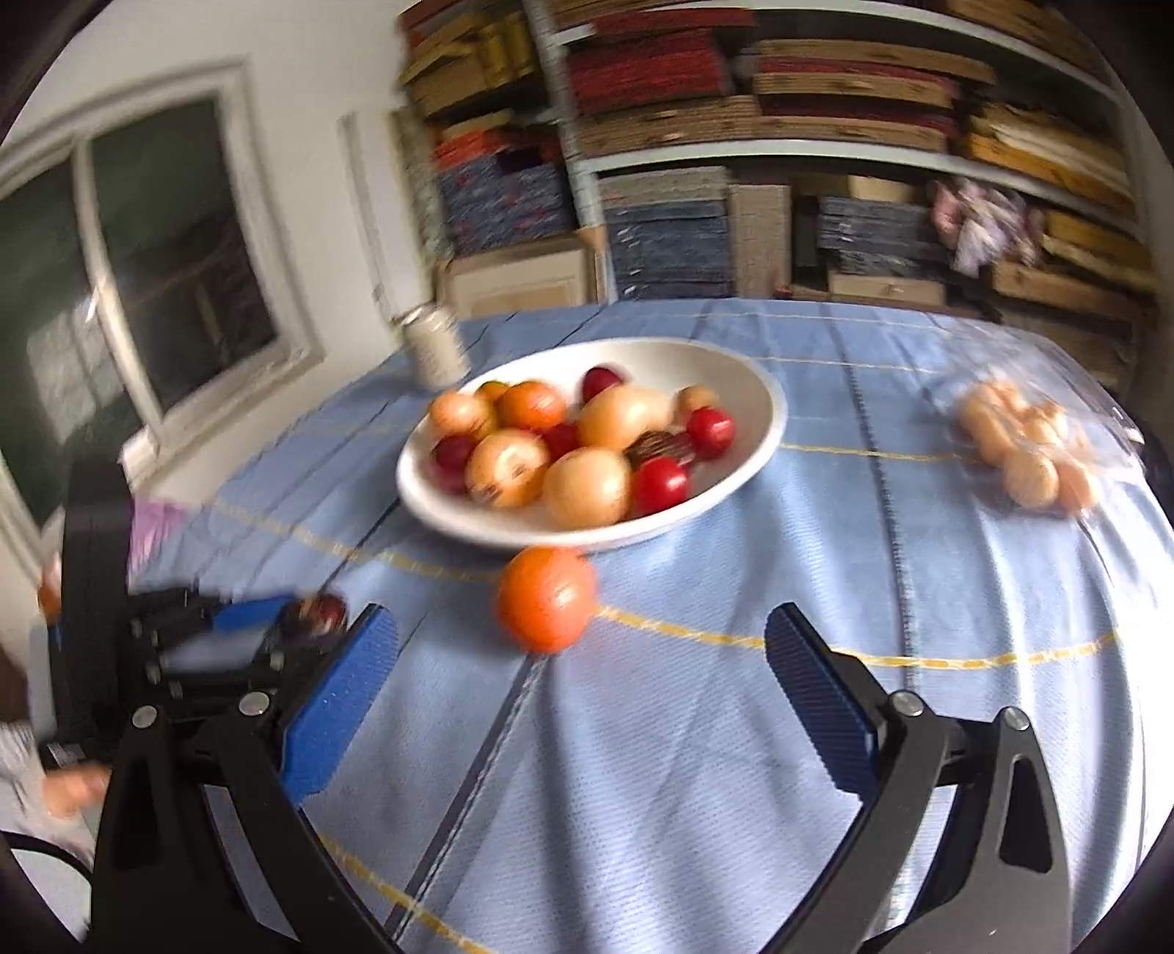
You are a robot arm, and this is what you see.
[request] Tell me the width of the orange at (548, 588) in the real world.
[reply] About 4.0 cm
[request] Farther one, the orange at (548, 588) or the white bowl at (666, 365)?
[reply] The white bowl
